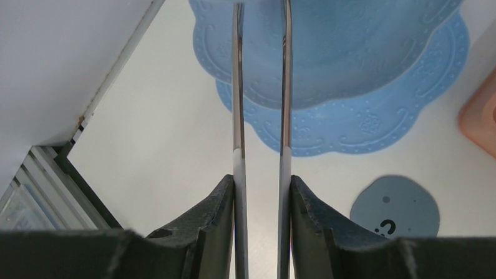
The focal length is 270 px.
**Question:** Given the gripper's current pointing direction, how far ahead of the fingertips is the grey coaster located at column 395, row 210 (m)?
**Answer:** 0.042 meters

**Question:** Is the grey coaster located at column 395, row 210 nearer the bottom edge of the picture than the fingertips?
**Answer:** yes

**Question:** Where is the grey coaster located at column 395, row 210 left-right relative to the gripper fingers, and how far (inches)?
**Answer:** 5.2 inches to the right

